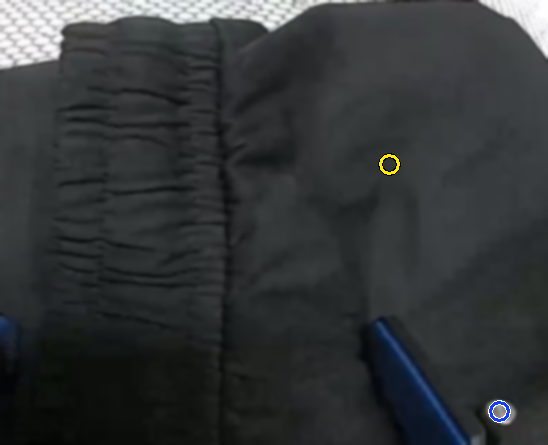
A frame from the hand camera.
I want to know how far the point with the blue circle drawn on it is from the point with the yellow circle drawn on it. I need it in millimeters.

94 millimetres

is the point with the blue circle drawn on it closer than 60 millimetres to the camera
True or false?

false

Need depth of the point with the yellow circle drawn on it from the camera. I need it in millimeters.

150 millimetres

